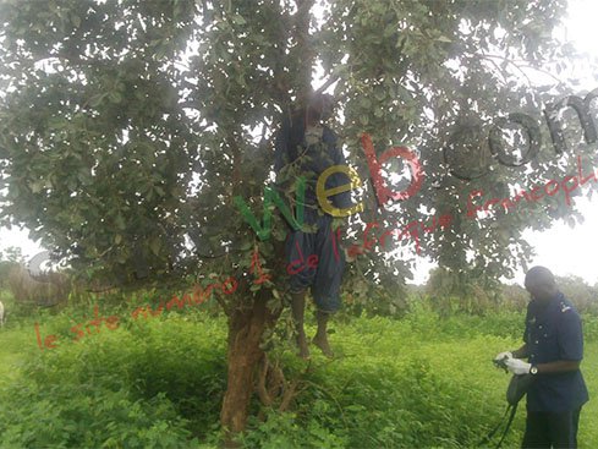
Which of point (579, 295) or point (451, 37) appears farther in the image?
point (579, 295)

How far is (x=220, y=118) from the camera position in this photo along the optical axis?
5533mm

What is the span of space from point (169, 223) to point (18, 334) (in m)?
8.11

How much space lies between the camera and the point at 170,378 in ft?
25.2

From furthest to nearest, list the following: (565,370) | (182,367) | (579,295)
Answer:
(579,295), (182,367), (565,370)

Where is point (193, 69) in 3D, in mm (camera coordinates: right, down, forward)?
(-873, -1292, 5640)

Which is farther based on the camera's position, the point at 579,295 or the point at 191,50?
the point at 579,295

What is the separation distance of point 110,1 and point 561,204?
3.97 m

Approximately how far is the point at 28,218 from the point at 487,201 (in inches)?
141

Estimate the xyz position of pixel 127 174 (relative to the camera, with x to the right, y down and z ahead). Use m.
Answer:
(-1.34, -0.39, 5.34)

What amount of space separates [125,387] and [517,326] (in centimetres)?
928

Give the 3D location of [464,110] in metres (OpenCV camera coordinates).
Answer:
(1.42, -0.98, 5.73)

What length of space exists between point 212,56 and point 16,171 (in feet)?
5.32

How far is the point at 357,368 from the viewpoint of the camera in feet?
26.5

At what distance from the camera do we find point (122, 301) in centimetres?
673

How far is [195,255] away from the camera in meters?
6.00

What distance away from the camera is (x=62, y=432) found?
560 centimetres

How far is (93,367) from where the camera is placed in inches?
294

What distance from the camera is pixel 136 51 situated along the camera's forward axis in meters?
5.52

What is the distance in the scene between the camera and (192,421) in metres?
6.60

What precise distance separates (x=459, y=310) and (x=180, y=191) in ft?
9.55

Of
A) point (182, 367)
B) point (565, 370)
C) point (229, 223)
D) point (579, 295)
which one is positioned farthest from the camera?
point (579, 295)

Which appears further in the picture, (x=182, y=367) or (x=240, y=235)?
(x=182, y=367)
